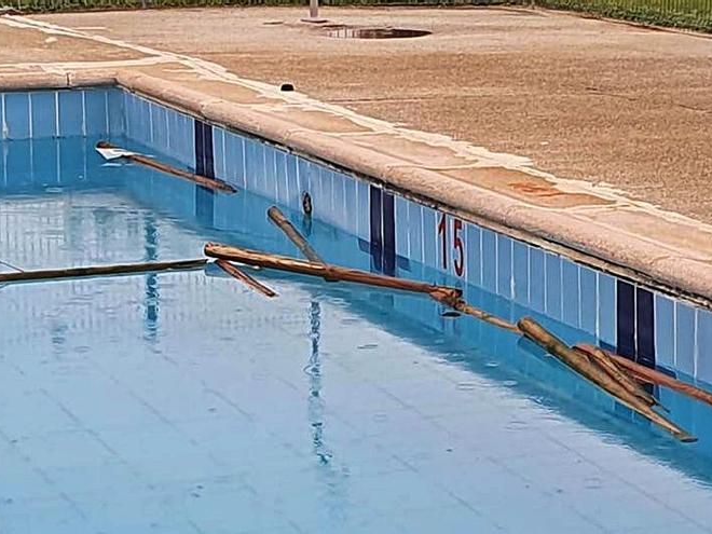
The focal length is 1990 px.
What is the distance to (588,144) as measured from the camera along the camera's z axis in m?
6.83

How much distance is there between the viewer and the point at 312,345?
5.46 meters

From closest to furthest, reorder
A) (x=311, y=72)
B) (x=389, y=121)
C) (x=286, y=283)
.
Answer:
(x=286, y=283) → (x=389, y=121) → (x=311, y=72)

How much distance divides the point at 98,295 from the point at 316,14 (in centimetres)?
647

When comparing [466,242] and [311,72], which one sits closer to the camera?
[466,242]

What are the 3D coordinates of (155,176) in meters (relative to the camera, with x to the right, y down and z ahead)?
(-0.83, -0.38, 8.25)

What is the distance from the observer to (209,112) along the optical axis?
7820mm

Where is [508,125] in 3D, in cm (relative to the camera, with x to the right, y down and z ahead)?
(56, -52, 729)

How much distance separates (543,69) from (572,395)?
446 cm

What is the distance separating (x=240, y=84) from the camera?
8548 millimetres

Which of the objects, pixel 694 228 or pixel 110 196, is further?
pixel 110 196

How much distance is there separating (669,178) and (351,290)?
1027 millimetres

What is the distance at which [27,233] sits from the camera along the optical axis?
7.02m

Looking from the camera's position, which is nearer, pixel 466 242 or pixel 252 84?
pixel 466 242

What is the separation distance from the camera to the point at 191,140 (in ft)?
27.0

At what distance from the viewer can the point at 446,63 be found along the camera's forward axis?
9.56 metres

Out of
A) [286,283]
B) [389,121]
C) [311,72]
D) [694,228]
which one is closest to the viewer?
[694,228]

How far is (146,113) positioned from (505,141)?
2461mm

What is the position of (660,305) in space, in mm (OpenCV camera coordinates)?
(733, 93, 4797)

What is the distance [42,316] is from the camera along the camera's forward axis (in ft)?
19.0

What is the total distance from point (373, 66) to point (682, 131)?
2548mm

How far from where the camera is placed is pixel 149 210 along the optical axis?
7.50m

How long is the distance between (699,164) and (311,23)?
5.82 m
